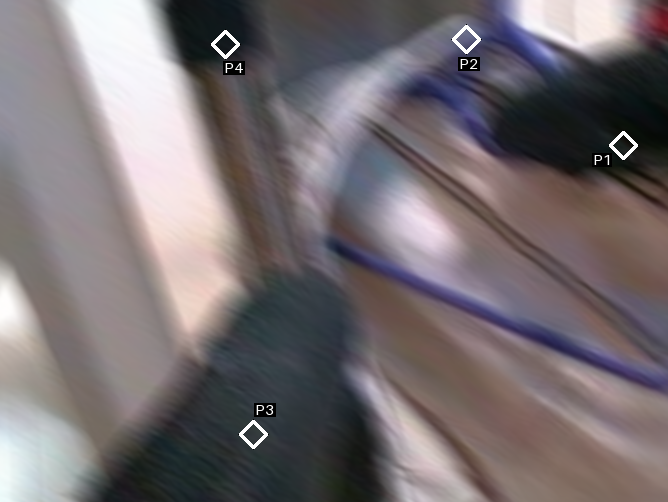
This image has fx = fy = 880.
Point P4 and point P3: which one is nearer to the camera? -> Point P3
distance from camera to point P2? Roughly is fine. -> 23 centimeters
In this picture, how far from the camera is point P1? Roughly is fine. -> 20 centimeters
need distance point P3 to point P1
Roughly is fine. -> 15 centimeters
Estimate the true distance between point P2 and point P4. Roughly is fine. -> 7 centimeters
